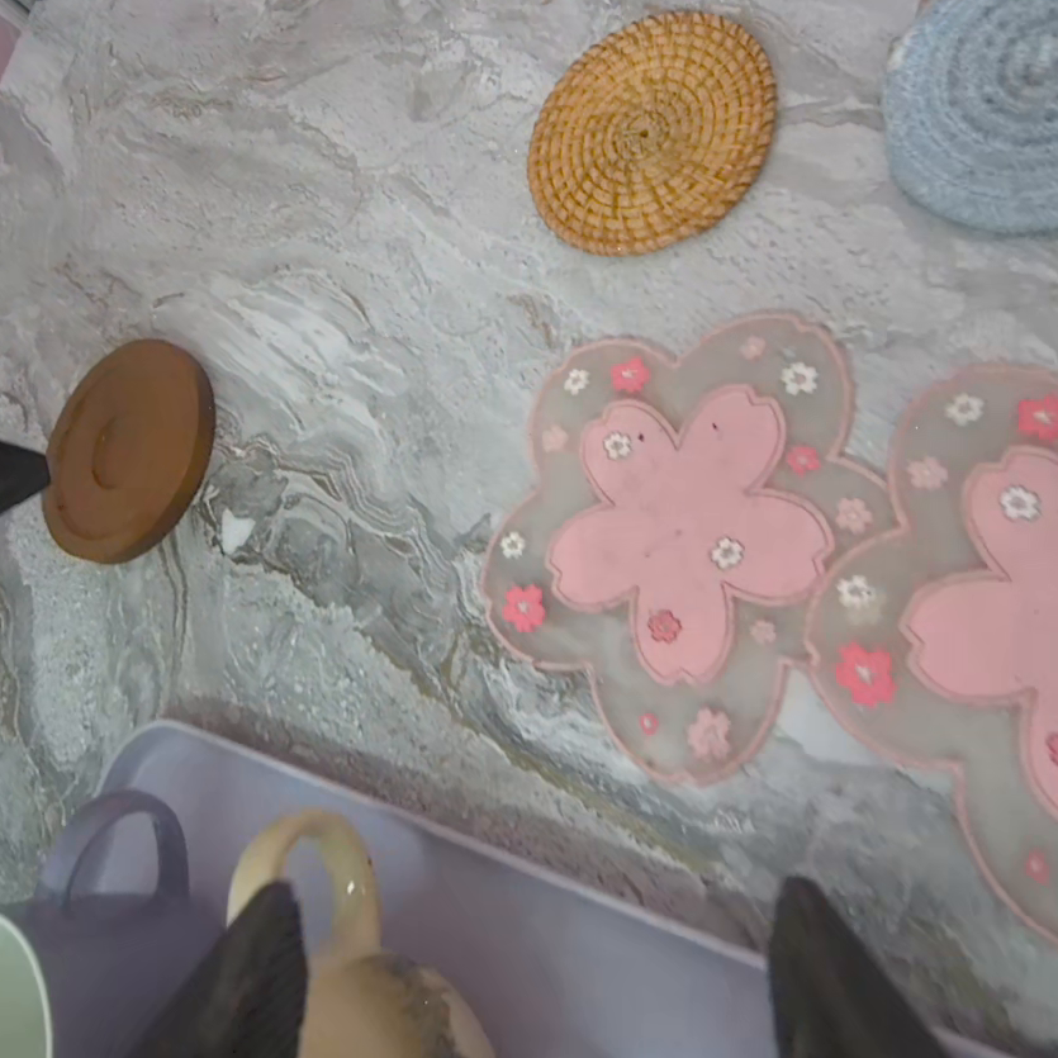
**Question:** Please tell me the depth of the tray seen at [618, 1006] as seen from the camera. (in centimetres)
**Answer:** Approximately 26.4 cm.

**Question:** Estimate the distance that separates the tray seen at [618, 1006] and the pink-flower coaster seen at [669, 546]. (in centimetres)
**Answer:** They're about 13.6 cm apart.

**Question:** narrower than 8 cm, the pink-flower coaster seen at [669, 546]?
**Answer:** No

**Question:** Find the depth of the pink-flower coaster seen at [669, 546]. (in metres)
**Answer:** 0.302 m or so.

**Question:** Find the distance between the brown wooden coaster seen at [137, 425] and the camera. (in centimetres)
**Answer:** Depth: 43.7 cm.

